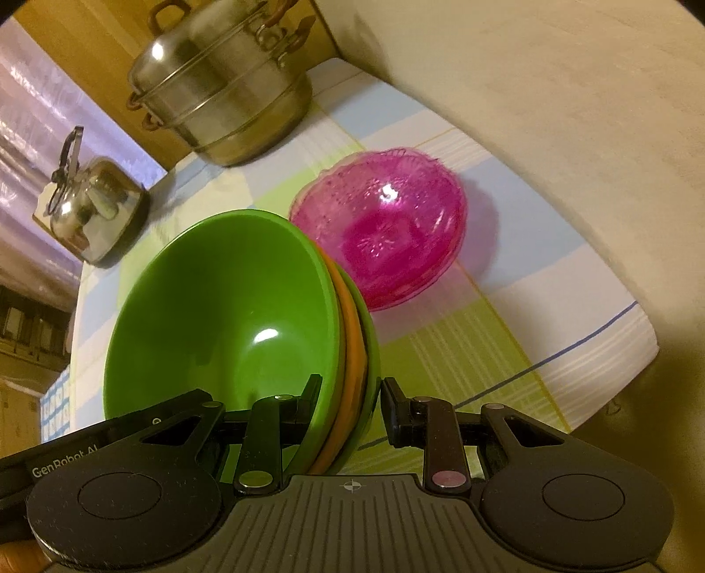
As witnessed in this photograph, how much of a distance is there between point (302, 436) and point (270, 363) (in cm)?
9.3

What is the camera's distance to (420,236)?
308mm

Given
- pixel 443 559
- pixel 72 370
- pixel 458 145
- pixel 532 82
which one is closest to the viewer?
pixel 443 559

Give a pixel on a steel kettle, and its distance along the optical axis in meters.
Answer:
(93, 207), 0.493 meters

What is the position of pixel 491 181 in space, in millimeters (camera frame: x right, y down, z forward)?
(154, -132, 321)

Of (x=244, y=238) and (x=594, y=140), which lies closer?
(x=244, y=238)

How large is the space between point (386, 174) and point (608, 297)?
25.4cm

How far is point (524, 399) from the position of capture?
0.226 metres

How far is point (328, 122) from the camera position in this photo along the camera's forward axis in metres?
0.487

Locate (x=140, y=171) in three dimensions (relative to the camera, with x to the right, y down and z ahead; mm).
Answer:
(-523, -326, 650)

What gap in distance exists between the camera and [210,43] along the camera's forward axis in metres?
0.326

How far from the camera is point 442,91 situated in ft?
1.187

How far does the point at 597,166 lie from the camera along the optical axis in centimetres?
19.0

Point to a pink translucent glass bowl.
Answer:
(384, 229)

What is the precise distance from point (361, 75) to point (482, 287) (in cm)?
49.9

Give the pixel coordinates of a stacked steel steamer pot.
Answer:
(220, 93)

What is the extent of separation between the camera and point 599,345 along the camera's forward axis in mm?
214

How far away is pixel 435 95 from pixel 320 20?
41.8 cm

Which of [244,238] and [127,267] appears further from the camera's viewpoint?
[127,267]

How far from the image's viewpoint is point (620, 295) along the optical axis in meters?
0.219
